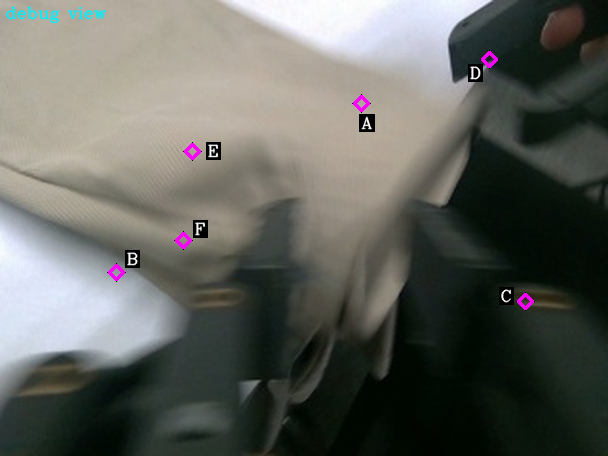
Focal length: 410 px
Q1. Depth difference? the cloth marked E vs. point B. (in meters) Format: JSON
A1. {"value_m": 0.028}

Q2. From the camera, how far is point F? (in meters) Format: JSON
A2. {"value_m": 0.150}

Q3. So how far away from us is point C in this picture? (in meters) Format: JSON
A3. {"value_m": 0.065}

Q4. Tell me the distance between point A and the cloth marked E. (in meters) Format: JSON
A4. {"value_m": 0.101}

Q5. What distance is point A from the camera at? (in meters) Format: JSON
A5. {"value_m": 0.222}

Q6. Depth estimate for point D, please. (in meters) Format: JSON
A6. {"value_m": 0.179}

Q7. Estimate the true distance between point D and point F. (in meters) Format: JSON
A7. {"value_m": 0.150}

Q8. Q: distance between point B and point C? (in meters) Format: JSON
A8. {"value_m": 0.122}

